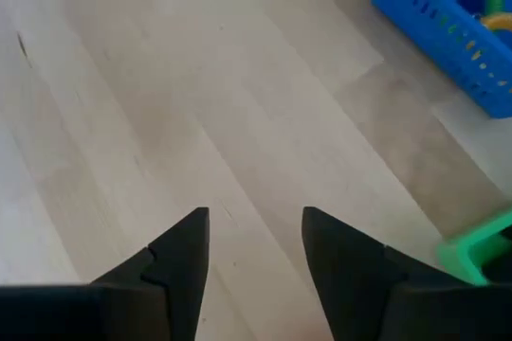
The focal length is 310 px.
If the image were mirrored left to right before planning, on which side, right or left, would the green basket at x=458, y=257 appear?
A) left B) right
A
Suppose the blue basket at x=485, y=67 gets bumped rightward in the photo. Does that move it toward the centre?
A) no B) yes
A
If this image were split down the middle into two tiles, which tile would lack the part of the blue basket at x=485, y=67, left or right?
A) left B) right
A
